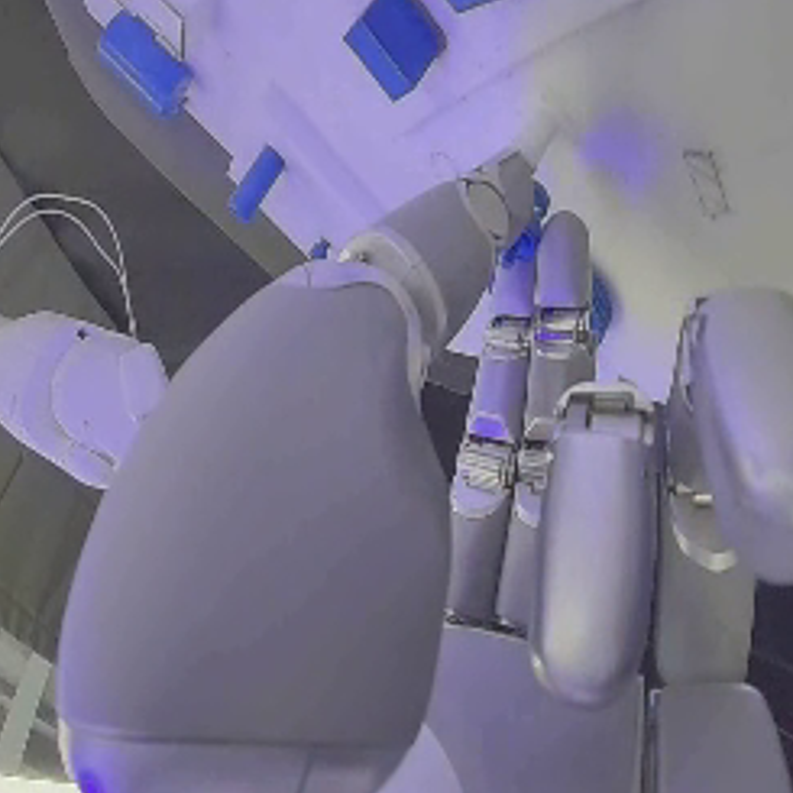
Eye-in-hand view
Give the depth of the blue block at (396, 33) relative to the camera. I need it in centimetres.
10 centimetres
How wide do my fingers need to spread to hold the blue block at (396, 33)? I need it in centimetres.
2 centimetres
